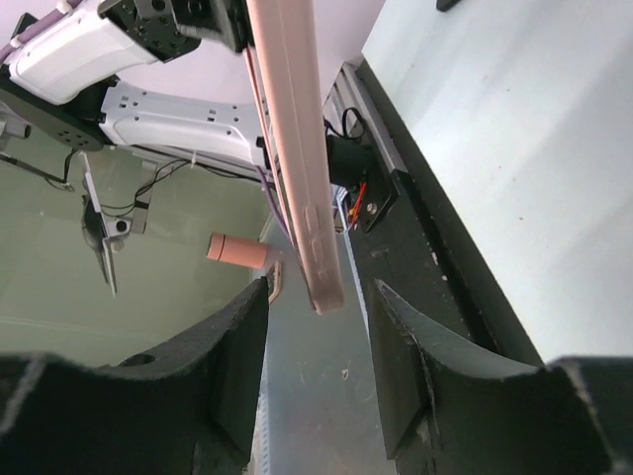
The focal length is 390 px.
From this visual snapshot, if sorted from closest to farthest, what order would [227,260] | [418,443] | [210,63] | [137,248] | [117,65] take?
[418,443] < [117,65] < [210,63] < [227,260] < [137,248]

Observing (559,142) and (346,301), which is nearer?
(559,142)

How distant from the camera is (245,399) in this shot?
10.2 centimetres

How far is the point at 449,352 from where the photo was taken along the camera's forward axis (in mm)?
77

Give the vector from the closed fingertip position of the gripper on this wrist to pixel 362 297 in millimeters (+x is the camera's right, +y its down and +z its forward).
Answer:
(52, 53, 320)

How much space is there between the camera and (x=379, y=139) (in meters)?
0.519

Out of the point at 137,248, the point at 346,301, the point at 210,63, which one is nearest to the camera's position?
the point at 346,301

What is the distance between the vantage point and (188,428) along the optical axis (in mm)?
60

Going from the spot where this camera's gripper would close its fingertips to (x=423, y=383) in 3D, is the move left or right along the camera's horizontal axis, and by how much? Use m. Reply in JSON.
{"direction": "right", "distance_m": 0.019}

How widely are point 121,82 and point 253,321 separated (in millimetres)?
444

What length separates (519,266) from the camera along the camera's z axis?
27.8cm

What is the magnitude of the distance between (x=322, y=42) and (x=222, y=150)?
362 millimetres

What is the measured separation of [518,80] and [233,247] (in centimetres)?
70.7

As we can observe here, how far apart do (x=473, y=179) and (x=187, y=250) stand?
1.405m

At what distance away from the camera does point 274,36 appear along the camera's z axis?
0.075 m

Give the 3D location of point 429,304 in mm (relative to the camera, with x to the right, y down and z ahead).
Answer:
(100, 59, 353)

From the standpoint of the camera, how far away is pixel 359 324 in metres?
0.462

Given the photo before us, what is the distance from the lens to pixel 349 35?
696 millimetres

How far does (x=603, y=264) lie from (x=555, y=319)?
0.145ft

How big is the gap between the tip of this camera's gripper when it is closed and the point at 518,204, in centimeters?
21.2

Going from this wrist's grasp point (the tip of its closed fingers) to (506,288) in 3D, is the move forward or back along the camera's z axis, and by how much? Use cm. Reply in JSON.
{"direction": "forward", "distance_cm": 13.4}

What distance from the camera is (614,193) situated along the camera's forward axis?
22.8 centimetres

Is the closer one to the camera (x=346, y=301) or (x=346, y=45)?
(x=346, y=301)

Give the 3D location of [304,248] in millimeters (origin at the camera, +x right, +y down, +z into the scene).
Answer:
(-5, 3, 124)

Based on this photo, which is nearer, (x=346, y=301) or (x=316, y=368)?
(x=346, y=301)

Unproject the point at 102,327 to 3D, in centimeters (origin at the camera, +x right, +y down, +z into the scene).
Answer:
(-85.6, 34.1, 150.2)

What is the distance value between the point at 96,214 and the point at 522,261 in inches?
27.43
